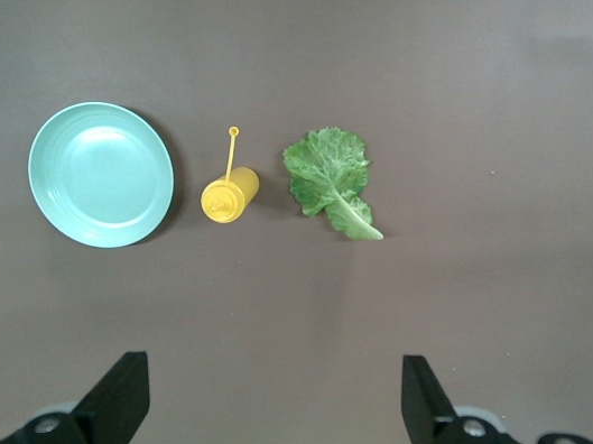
How far is the yellow squeeze bottle from the fingertips along the camera's axes (x right, y up, z forward)? Express x, y, z in centimeters as the signed offset from the fingertips to it.
=> [-7.3, 7.3, 29.8]
Vector, fingertips to the green lettuce leaf, camera axes x right, y up, z forward, centimeters.
=> [3.5, 11.9, 42.5]
